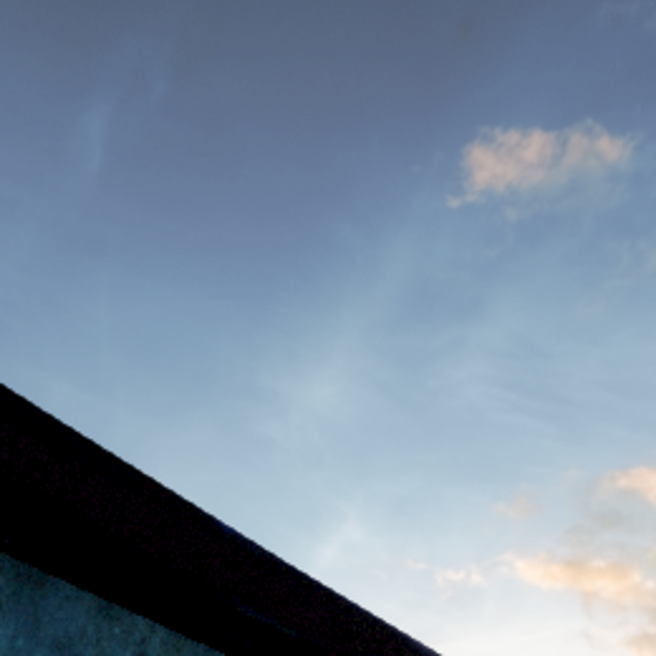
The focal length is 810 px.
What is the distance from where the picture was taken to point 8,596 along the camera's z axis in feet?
4.72

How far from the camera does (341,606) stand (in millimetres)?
2099

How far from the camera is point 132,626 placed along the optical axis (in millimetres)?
1645

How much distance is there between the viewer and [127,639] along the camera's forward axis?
162 cm
